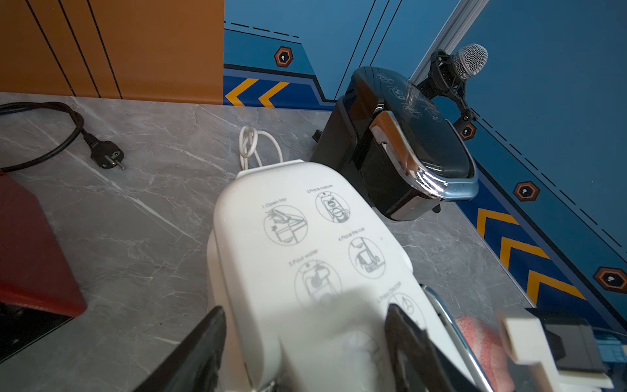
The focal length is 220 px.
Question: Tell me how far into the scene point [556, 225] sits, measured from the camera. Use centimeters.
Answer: Around 47.9 cm

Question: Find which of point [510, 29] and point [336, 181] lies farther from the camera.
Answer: Point [510, 29]

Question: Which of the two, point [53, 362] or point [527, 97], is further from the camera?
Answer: Point [527, 97]

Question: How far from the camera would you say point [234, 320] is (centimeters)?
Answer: Around 9.7 cm

